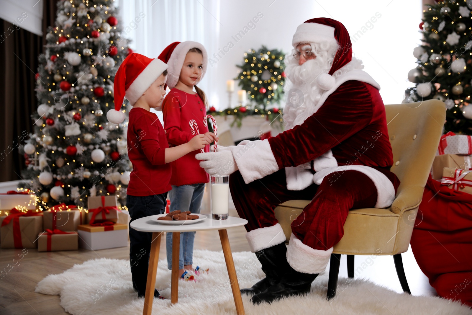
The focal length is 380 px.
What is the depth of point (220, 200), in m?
1.398
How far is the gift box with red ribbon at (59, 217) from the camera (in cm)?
304.5
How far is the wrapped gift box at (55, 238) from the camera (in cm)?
286.9
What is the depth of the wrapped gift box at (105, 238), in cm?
293.9
